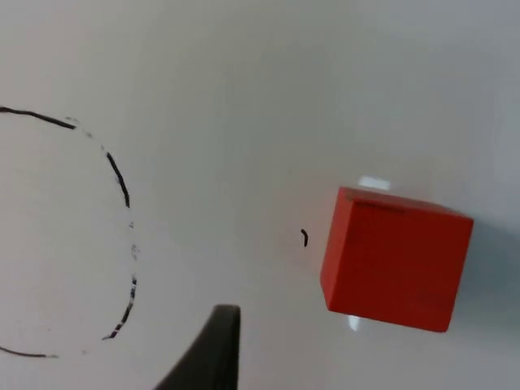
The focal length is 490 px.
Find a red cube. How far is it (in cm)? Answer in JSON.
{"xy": [396, 257], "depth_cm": 19.8}
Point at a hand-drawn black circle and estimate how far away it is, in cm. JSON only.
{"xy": [119, 179], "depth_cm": 25.7}
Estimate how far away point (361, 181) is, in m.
0.249
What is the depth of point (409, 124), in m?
0.246
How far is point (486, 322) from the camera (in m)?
0.252
